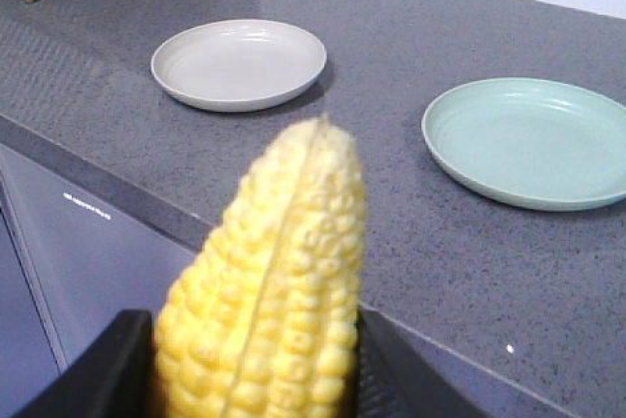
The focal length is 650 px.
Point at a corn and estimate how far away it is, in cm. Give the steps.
Position in the image: (250, 398)
Endpoints: (157, 322), (355, 333)
Apparent size = √((355 - 157)² + (333 - 322)²) = 198 px
Real size ≈ 3.2 cm
Distance = focal length · real size / apparent size = 650 · 3.2 / 198 = 10.5 cm
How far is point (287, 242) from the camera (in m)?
0.10
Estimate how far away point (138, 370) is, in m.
0.10
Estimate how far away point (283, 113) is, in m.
0.70
